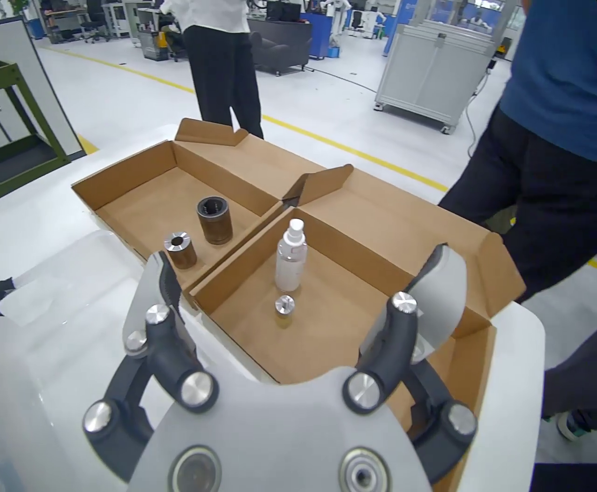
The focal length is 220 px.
> Which object has the greater depth, the surface at (255, 58) or the dark cylindrical sleeve at (213, 220)?
surface at (255, 58)
> Find a smaller brown bushing. Give the pixel, then the depth in metres.
(179, 250), 0.33 m
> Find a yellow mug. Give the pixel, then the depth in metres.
No yellow mug in view.
